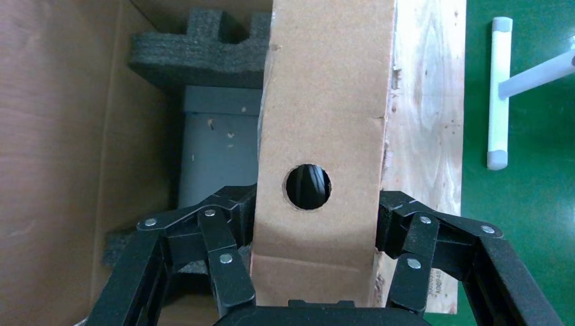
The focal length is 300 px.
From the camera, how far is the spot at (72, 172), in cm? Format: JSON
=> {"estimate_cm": 31.4}
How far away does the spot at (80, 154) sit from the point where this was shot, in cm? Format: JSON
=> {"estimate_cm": 32.3}
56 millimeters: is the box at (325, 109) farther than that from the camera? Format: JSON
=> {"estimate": true}
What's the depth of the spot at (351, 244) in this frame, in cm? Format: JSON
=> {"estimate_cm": 11.9}
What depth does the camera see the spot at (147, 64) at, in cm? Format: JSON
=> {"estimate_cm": 38.8}
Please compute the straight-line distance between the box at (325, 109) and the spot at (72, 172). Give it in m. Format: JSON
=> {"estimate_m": 0.315}
